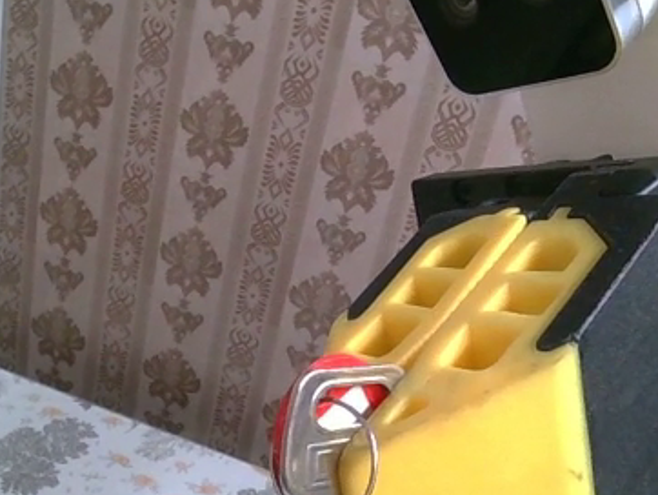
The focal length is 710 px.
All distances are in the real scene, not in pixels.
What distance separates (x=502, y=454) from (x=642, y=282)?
36 millimetres

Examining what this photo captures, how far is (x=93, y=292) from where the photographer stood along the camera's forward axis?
757 mm

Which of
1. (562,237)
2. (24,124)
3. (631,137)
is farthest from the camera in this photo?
(24,124)

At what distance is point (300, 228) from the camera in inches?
26.48

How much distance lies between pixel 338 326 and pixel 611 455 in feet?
0.17

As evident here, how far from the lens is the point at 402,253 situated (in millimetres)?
146

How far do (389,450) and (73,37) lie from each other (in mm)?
677

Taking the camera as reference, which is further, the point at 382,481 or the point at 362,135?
the point at 362,135

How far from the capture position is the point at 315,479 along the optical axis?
10.2cm

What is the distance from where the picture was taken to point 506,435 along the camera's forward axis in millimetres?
100

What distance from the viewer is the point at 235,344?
724 mm

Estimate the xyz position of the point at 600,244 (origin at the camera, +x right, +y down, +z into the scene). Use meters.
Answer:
(0.045, 0.000, 0.117)

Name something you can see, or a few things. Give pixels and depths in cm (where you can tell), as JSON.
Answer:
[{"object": "single key", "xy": [320, 421], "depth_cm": 10.2}, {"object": "keyring", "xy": [358, 477]}]

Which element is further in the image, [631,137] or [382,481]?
[631,137]

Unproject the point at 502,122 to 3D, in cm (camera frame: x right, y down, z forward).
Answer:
(14.5, -10.3, 60.2)

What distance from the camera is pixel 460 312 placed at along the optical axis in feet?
0.39

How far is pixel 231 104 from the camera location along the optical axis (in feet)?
2.17
